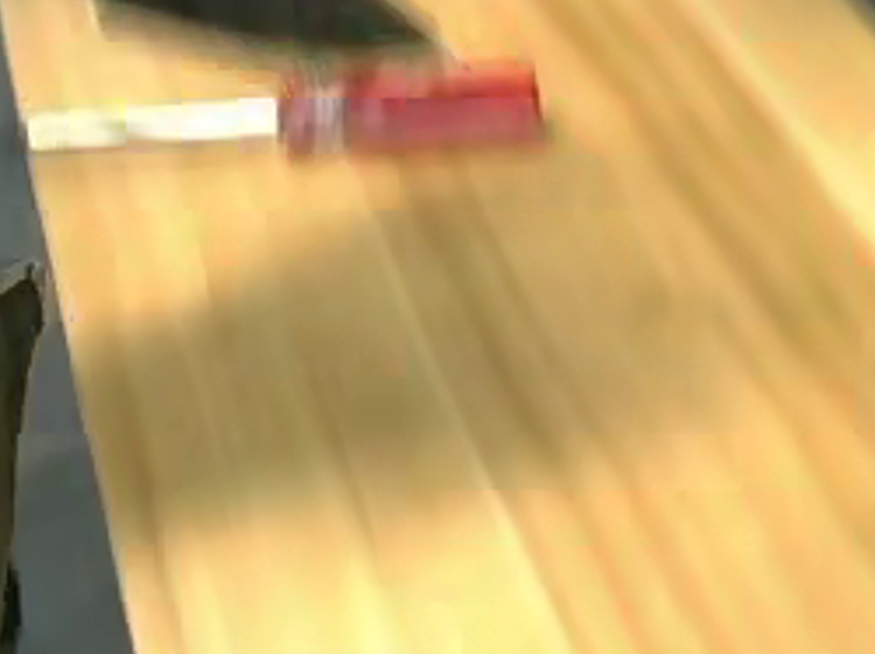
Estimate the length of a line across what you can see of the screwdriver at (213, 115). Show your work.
Physical span: about 16.9 cm
Opposite edges: (25, 122), (539, 103)
Apparent span = sqrt((539 - 25)^2 + (122 - 103)^2) = 514 px
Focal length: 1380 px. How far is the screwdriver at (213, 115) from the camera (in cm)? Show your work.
Distance = focal length * physical span / apparent span = 1380 * 16.9 / 514 = 45.4 cm
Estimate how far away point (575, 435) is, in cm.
35.8
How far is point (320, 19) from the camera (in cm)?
32.5
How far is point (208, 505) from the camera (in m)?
0.350
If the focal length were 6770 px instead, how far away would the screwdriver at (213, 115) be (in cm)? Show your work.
Distance = focal length * physical span / apparent span = 6770 * 16.9 / 514 = 222.6 cm
